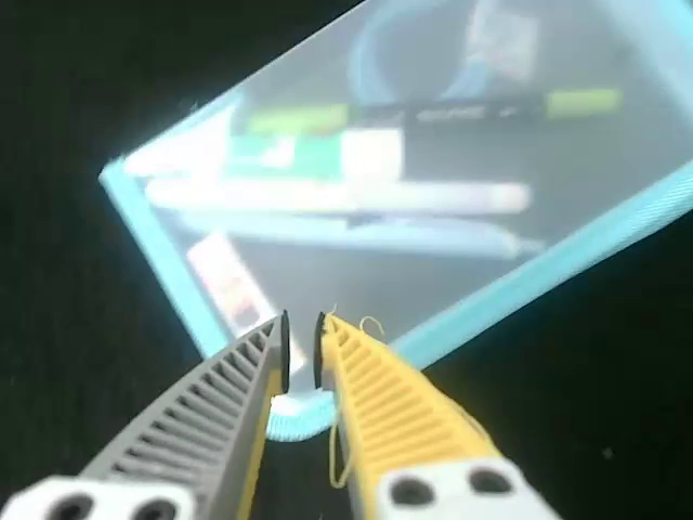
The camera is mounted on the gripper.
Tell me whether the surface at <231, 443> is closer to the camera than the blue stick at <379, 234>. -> yes
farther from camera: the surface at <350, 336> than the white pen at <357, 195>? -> no
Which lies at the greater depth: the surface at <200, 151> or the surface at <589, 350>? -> surface at <200, 151>
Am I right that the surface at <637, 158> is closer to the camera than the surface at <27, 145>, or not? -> yes
